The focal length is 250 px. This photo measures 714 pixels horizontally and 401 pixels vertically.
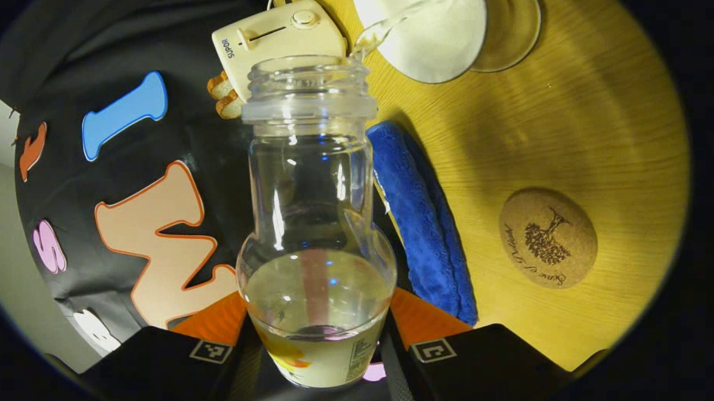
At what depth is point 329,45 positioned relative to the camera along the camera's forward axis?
0.29 metres

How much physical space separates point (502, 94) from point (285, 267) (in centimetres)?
18.6

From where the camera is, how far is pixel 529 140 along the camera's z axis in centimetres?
14.6

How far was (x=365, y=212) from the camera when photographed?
9.0 centimetres

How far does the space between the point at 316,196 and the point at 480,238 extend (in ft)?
0.88

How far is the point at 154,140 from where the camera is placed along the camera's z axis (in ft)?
1.38

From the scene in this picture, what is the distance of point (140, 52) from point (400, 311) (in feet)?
2.79

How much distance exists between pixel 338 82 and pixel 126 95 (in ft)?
2.39

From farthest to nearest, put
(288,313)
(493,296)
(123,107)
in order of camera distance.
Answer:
(123,107)
(493,296)
(288,313)

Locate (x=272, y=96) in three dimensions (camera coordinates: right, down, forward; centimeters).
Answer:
(-2.4, -3.5, 6.4)

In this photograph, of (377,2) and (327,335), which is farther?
(377,2)

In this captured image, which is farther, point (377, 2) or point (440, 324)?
point (377, 2)

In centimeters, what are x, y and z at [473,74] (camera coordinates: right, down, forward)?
(9.7, -10.9, 15.7)

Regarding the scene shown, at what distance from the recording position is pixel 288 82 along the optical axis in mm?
63

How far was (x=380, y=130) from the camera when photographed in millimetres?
291

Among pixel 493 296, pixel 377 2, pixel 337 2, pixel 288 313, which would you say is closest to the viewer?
pixel 288 313

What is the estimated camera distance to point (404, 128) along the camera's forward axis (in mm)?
318

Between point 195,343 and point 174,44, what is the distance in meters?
0.76

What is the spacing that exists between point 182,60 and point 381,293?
71.4 centimetres

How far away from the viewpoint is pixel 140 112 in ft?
1.31

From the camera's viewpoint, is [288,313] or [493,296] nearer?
[288,313]

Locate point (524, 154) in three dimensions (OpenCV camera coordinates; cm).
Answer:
(13.2, -3.6, 15.8)

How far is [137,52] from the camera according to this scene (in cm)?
36.1
